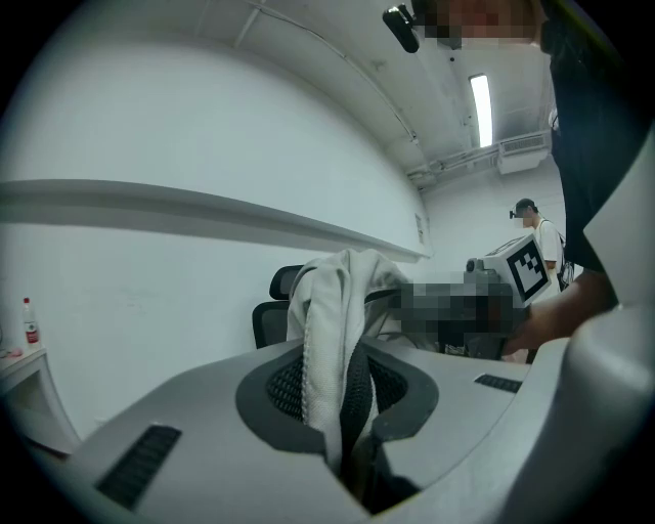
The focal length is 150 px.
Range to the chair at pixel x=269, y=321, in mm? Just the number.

676

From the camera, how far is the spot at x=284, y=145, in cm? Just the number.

79.7

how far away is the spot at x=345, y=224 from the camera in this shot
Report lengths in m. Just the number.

1.086

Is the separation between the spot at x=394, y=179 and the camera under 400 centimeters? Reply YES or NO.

YES

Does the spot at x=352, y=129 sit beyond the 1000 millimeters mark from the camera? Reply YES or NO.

YES

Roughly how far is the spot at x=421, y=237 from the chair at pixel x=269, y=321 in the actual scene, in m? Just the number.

2.755

